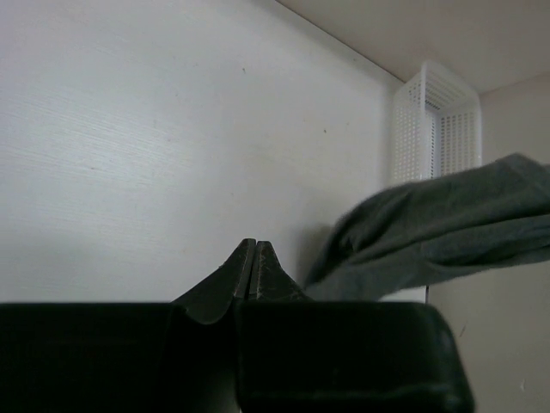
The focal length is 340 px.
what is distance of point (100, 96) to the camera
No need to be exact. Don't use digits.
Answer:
Forty-six centimetres.
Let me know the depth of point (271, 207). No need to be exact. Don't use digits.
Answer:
Sixty-one centimetres.
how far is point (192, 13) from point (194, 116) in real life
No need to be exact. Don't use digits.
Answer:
Seventeen centimetres.
